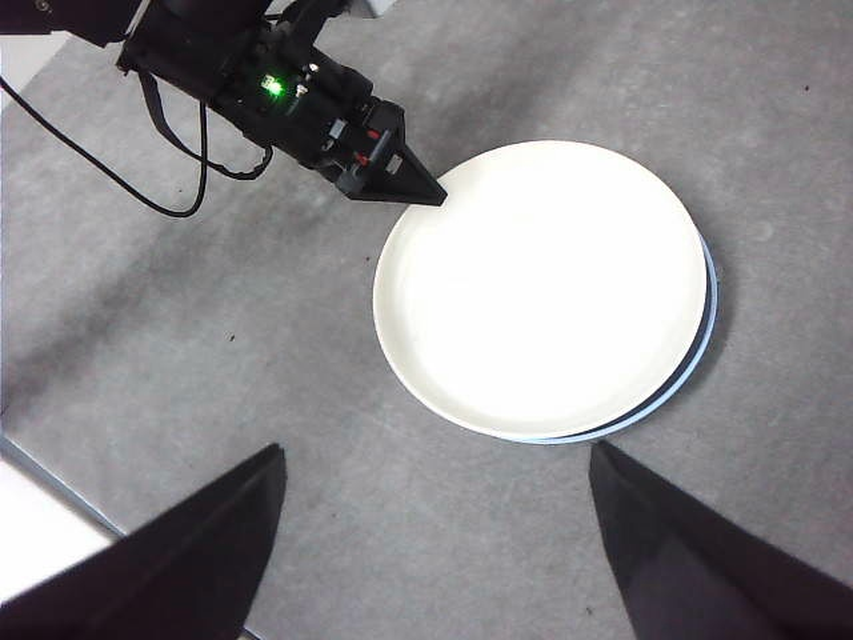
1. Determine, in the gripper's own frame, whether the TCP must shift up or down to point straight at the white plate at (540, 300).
The gripper should go down.
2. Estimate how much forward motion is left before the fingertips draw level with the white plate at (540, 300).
27.5 centimetres ahead.
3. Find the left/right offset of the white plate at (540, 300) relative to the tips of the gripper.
Just about 6.9 centimetres right.
